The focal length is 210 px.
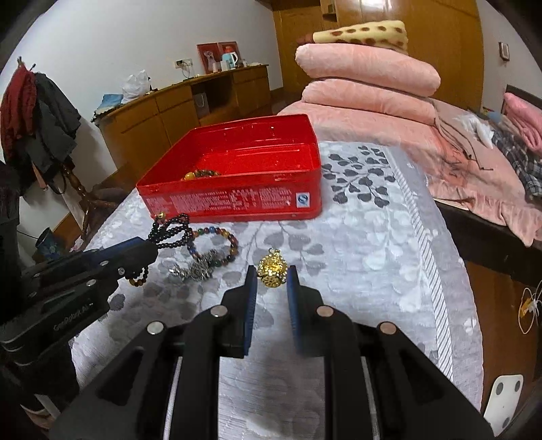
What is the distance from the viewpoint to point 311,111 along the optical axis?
769 millimetres

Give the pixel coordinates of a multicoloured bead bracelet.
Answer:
(217,244)

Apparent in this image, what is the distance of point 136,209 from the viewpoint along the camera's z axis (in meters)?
0.317

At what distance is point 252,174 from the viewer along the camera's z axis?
0.696ft

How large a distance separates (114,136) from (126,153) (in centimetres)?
20.9

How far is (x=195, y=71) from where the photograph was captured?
6.030 ft

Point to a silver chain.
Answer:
(196, 267)

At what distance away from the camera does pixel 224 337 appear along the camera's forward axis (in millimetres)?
67

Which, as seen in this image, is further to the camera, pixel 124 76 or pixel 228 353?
pixel 124 76

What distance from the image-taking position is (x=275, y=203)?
23.7cm

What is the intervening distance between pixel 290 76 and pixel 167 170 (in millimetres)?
3948

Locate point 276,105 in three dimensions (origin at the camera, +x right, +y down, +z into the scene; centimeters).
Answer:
(6.6, -166.6, 263.7)

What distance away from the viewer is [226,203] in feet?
0.794

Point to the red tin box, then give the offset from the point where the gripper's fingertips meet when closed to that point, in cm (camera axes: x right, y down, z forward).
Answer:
(244, 200), offset (-3.3, -6.2, 10.7)

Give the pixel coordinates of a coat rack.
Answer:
[34,102]

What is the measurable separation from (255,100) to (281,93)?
4.719 ft

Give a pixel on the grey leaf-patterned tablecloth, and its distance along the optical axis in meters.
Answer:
[373, 244], 0.209 meters

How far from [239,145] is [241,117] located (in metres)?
2.040

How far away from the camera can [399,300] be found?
0.516 feet

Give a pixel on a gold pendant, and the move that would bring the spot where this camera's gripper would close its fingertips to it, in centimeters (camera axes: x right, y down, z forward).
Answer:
[272,268], offset (-0.1, -0.8, -0.2)

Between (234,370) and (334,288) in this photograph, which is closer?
(234,370)

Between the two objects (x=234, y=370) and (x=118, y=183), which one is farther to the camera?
(x=118, y=183)

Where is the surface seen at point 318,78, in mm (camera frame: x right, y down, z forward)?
(218, -668, 782)
